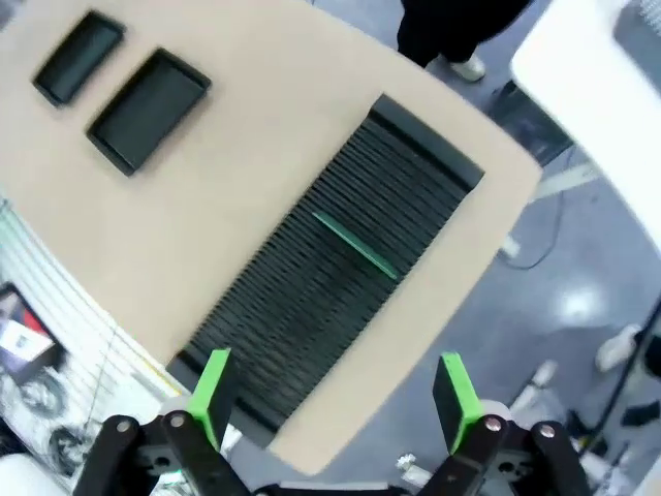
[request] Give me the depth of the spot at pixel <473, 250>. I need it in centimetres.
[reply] 51 centimeters
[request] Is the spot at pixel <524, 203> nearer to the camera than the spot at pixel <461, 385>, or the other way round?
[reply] the spot at pixel <461, 385>
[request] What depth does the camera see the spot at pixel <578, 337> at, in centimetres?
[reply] 142 centimeters
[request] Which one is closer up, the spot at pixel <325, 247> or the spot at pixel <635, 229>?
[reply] the spot at pixel <325, 247>
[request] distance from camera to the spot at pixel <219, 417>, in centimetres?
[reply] 11 centimeters
